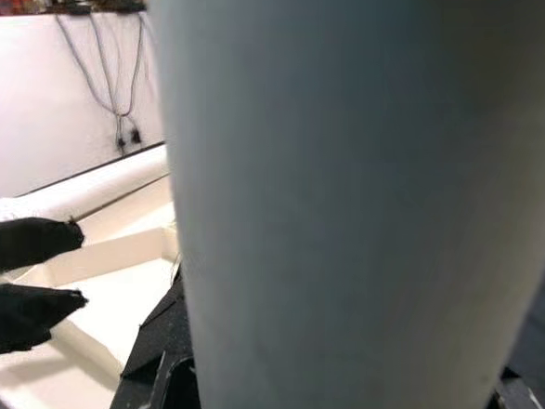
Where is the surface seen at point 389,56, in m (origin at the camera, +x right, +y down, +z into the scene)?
(0.011, -0.014, 0.036)

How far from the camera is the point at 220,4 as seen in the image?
39mm

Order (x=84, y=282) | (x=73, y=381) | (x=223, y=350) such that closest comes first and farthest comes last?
(x=223, y=350) → (x=73, y=381) → (x=84, y=282)

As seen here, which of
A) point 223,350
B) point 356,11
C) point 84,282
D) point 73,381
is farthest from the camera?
point 84,282

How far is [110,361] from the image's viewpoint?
0.215 meters

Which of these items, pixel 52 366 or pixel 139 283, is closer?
pixel 52 366

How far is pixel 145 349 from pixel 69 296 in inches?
4.14

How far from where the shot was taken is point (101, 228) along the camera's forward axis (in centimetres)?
33.2

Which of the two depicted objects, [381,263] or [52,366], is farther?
[52,366]

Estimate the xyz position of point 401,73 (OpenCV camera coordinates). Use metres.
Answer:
(0.013, -0.013, 0.037)

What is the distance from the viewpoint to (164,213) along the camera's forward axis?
35.9 centimetres

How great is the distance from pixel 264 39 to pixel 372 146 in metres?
0.016

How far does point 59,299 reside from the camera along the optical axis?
15.1cm

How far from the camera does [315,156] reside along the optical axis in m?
0.041

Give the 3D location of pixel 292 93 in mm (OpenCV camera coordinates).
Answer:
(2, -12, 39)

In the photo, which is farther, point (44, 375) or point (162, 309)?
point (44, 375)

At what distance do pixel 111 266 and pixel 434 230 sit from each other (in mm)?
310

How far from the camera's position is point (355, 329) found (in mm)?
49

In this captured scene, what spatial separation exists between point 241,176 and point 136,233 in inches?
12.24

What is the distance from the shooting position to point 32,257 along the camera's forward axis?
20.9 centimetres

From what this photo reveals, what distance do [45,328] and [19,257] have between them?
7.8cm

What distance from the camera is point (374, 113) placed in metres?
0.038
